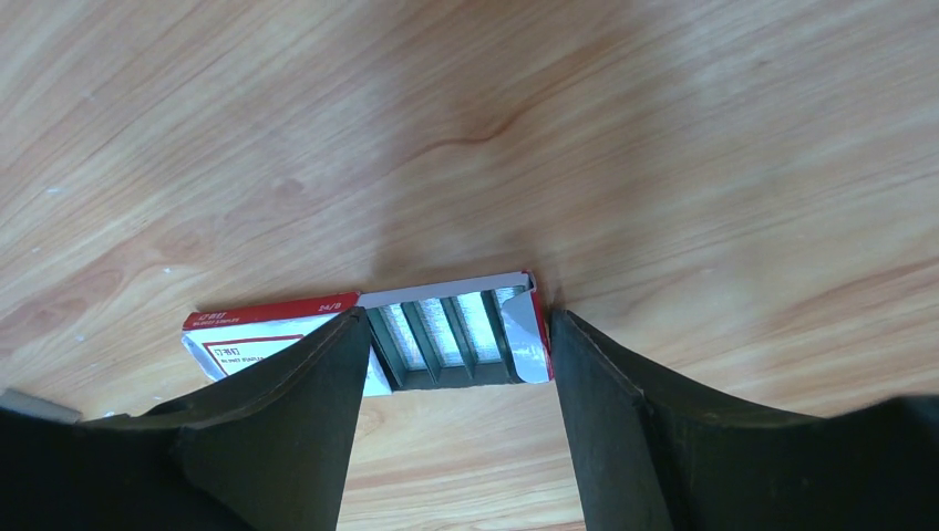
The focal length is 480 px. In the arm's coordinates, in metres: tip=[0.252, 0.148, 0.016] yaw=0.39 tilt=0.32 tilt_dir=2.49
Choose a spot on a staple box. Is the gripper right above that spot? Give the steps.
Staple box: at (270, 334)
Spot straight below the gripper: (446, 316)
Offset right in the image ≈ -0.060 m
Offset up in the image ≈ -0.011 m
Image right, in the arm's axes = (cos(yaw), sin(yaw)) = (cos(0.39), sin(0.39)) = (0.925, 0.380)
Image up, in the arm's axes = (-sin(yaw), cos(yaw)) = (-0.380, 0.925)
Move = offset right · image right + offset up · image up = -0.060 · (0.925, 0.380) + (-0.011) · (-0.380, 0.925) = (-0.051, -0.033) m
New position = tip + move = (0.252, 0.148) + (-0.051, -0.033) = (0.201, 0.115) m
Length of the move = √((-0.051)² + (-0.033)²) = 0.061 m
Lined up (within 0.02 m)? 0.061 ≥ 0.02, so no
